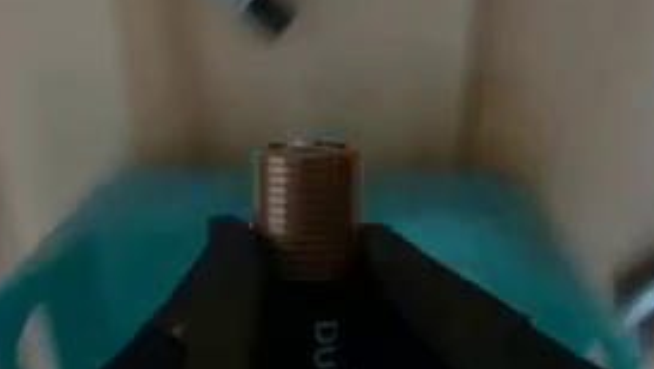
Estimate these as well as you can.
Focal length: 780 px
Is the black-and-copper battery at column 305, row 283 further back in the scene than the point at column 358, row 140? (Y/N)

N

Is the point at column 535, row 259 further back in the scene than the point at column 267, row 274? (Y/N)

Y

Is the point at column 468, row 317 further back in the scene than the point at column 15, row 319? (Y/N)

N

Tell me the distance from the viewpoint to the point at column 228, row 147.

About 22.2 cm

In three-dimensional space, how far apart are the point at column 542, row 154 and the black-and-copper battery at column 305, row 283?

About 14.2 cm

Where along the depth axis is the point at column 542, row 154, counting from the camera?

About 21.6 cm

